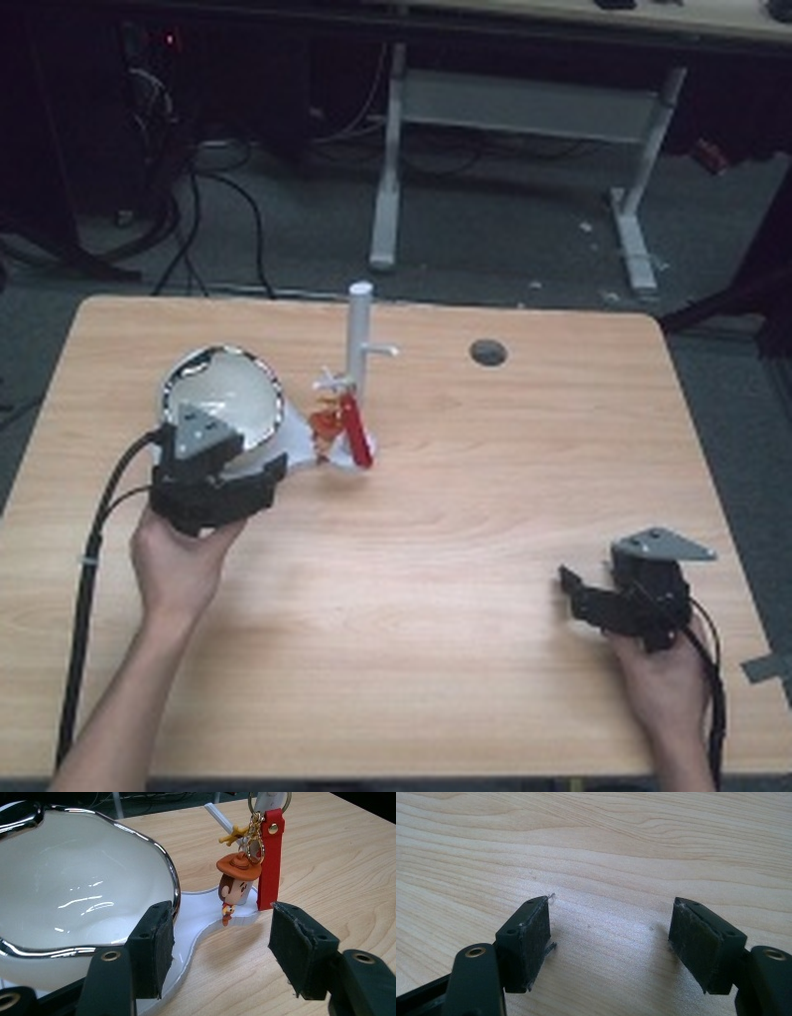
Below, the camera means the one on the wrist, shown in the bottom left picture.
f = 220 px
How far back from the lens is the bowl located at x=75, y=891?
a) 39.1 cm
b) 19.1 cm
Answer:
b)
Relative to the camera, is the spot at x=102, y=898 nearer than the spot at x=93, y=808?
a) No
b) Yes
Answer:
b)
Report the depth value at the spot at x=239, y=867.
a) 17.5 cm
b) 34.8 cm
c) 24.7 cm
Answer:
a)
Is the separation between the spot at x=173, y=830 and the camera under 55 cm?
a) Yes
b) No
Answer:
a)
Depth check: which is nearer the camera, the spot at x=264, y=918 or the spot at x=22, y=920?
a) the spot at x=264, y=918
b) the spot at x=22, y=920
Answer:
b)
